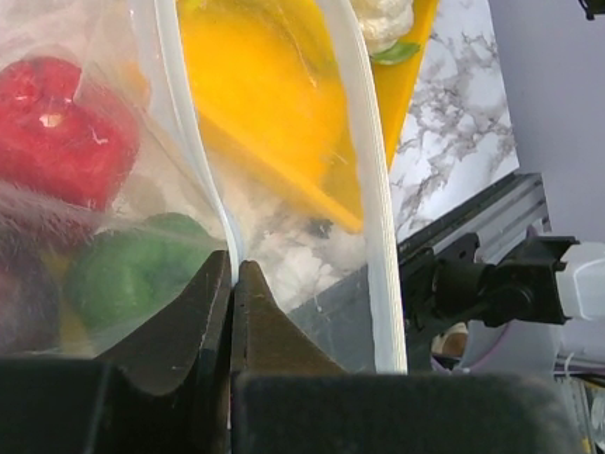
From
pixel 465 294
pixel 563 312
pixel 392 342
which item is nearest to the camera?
pixel 392 342

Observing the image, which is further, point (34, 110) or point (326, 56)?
point (326, 56)

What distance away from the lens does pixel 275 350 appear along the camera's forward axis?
86 millimetres

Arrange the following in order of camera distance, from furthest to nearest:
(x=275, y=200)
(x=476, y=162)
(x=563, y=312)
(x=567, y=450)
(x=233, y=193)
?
(x=476, y=162) → (x=563, y=312) → (x=275, y=200) → (x=233, y=193) → (x=567, y=450)

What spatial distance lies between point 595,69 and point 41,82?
0.723 metres

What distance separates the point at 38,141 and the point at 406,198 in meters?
0.454

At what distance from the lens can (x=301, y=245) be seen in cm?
49.8

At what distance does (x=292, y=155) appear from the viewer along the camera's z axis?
48.5 cm

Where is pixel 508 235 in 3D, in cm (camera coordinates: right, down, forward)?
(28.2, 1.1, 78.3)

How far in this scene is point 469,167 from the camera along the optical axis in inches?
28.10

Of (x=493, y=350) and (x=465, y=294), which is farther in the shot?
(x=493, y=350)

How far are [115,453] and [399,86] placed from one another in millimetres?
501

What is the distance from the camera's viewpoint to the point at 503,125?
782 millimetres

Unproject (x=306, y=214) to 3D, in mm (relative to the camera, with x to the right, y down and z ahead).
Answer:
(3, -12, 503)

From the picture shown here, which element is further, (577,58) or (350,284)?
(577,58)

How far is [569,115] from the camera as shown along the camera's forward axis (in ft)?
2.563

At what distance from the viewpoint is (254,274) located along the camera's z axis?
129mm

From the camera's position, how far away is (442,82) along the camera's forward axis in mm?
672

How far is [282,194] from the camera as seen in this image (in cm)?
48.0

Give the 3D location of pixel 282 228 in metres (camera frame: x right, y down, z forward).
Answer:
(-0.018, 0.001, 0.481)

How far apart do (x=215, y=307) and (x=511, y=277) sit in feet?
1.624

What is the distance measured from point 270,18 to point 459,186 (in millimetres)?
347

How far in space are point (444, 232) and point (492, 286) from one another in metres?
0.112
